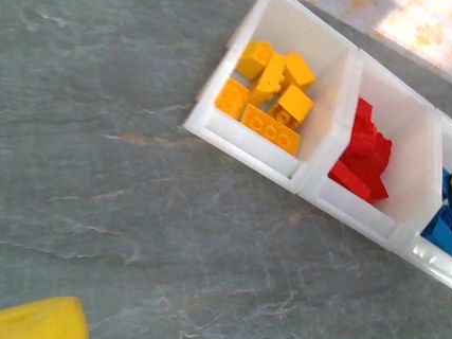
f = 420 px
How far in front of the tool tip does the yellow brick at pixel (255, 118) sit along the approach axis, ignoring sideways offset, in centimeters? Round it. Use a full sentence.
In the pointing direction, the distance still to close between the jaws and the yellow brick at pixel (255, 118) is 31 cm.
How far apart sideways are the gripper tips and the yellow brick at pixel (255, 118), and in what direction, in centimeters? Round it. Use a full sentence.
The lateral move that lines the hand up with the yellow brick at pixel (255, 118) is 3 cm left.
